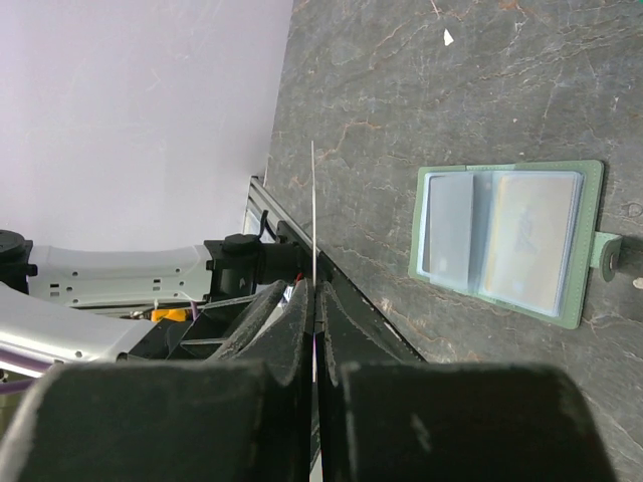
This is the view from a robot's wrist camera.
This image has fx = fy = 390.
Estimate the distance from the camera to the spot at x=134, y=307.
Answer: The distance between the camera and the spot at x=134, y=307 comes out to 47.4cm.
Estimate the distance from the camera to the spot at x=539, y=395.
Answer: From the viewpoint of this photo, the spot at x=539, y=395 is 3.2cm away.
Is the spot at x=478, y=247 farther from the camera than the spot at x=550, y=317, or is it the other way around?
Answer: Comparing how far the spot at x=478, y=247 and the spot at x=550, y=317 are from the camera, the farther is the spot at x=478, y=247.
